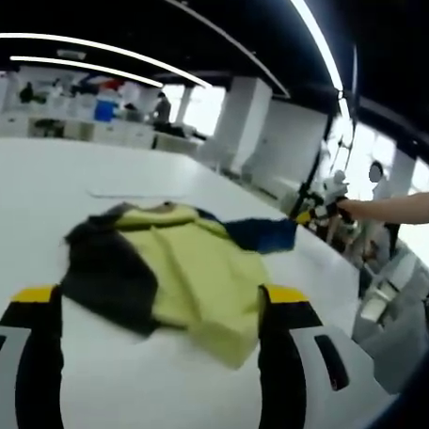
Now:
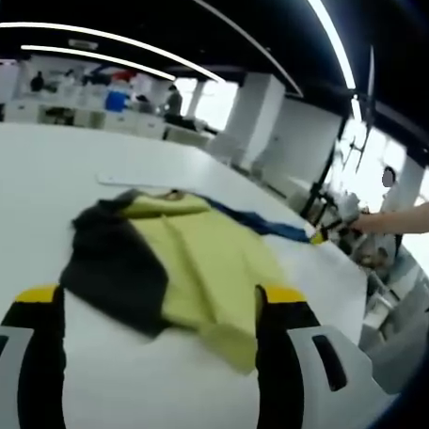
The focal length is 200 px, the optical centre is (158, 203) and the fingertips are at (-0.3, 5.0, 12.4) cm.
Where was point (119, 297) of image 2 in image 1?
[112, 302]
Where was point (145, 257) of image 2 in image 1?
[135, 264]
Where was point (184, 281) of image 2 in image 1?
[173, 286]
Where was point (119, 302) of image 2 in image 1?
[112, 306]
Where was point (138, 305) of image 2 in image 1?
[131, 308]
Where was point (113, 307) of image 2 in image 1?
[107, 310]
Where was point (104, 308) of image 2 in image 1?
[99, 311]
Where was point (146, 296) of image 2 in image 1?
[137, 300]
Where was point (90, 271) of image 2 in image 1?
[84, 278]
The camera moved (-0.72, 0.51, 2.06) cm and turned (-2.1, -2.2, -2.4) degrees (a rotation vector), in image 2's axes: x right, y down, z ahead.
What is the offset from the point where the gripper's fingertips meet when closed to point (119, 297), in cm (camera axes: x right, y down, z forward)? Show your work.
Match in image 1: (112, 302)
Lens distortion: too large to triangulate
Depth ≈ 17.7 cm
Right of the camera ≈ -3.9 cm
Down from the camera ≈ 9.2 cm
From the fingertips = (right, down, depth) - fingertips = (-3.9, 9.2, 17.7) - (-0.3, 5.0, 12.4) = (-3.6, 4.2, 5.3) cm
Is that point where the fingertips would close? no
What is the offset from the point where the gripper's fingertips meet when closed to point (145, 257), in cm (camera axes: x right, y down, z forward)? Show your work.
Match in image 1: (135, 264)
Lens distortion: small
Corrected for the turn = (135, 264) rotated by (2.1, 2.2, 2.4) degrees = (141, 255)
Disparity in x = 141 - 145 = -4 px, too small to triangulate
Depth ≈ 22.3 cm
Right of the camera = (x - centre x) · depth / focal length = (145 - 158) · 22.3 / 200 = -1.4 cm
Down from the camera = (y - centre y) · depth / focal length = (257 - 203) · 22.3 / 200 = 6.0 cm
From the fingertips = (right, down, depth) - fingertips = (-1.4, 6.0, 22.3) - (-0.3, 5.0, 12.4) = (-1.1, 1.0, 9.9) cm
Is that point where the fingertips would close? no
